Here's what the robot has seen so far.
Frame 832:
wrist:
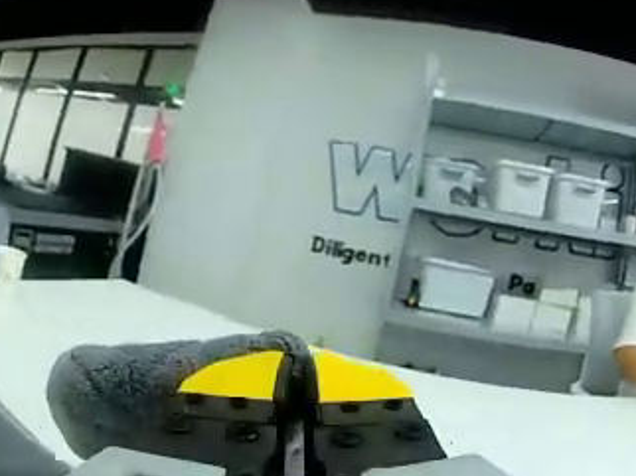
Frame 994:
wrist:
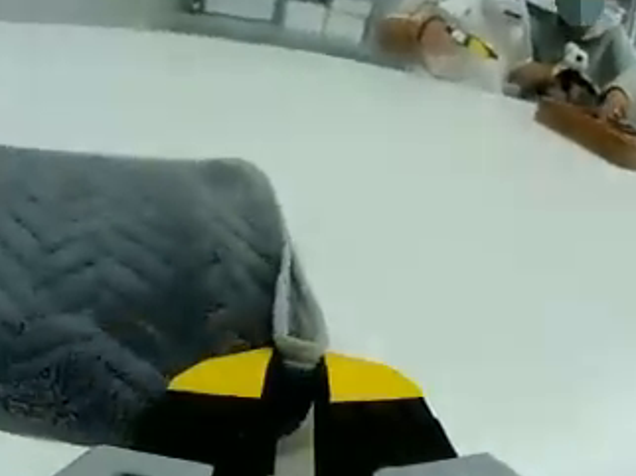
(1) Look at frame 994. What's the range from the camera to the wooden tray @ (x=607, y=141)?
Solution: 62 centimeters
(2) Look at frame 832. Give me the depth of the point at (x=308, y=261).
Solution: 271 centimeters
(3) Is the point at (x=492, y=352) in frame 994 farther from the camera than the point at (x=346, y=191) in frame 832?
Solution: no
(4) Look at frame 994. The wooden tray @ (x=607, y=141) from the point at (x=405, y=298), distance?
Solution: 68 centimeters
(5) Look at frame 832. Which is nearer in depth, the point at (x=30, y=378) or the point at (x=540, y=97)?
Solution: the point at (x=30, y=378)
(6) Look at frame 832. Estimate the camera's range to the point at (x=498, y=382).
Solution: 240 centimeters
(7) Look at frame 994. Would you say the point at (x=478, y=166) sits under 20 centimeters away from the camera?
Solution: no
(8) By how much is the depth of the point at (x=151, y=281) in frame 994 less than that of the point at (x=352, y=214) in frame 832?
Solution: 253 centimeters
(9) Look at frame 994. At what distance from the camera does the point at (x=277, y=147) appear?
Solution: 32 centimeters
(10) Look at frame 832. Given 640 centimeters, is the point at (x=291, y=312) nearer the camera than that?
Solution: yes
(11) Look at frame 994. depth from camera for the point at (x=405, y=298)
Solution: 19 centimeters
